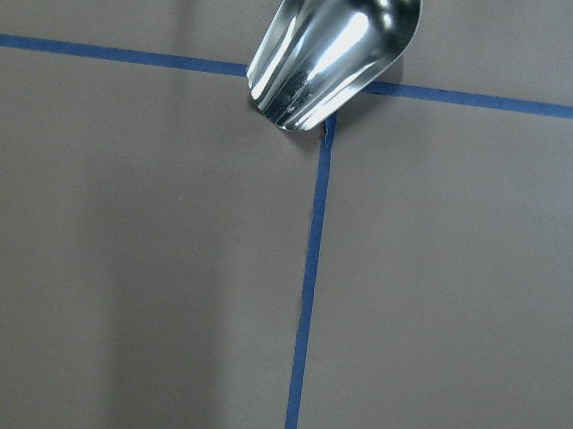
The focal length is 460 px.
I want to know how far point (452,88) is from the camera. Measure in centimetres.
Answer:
about 37.4 cm
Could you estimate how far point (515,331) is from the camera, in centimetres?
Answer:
about 37.6 cm
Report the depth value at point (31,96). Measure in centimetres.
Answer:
about 37.3 cm
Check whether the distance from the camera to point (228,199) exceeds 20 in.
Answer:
no
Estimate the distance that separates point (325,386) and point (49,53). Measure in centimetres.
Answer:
about 35.2 cm
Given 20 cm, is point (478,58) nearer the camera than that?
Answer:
no
